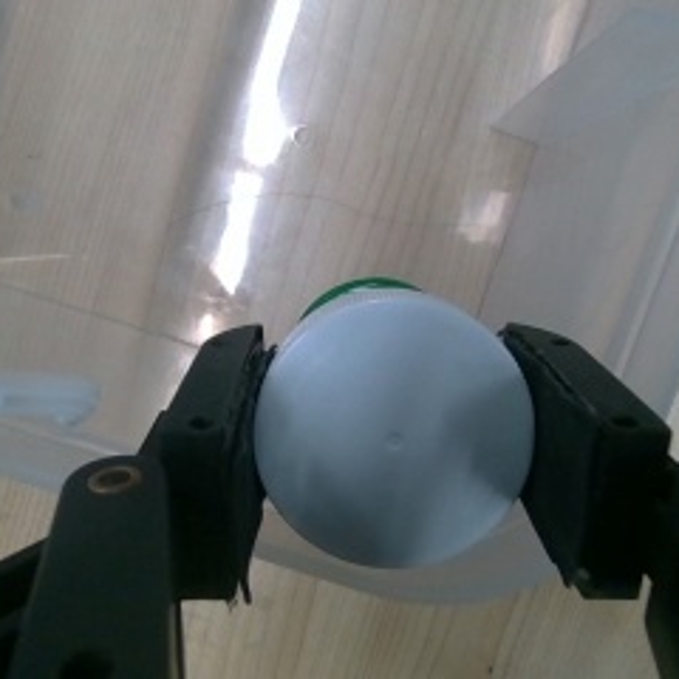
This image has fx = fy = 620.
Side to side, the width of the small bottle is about 1.5 in.
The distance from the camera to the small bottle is 3.2 in.
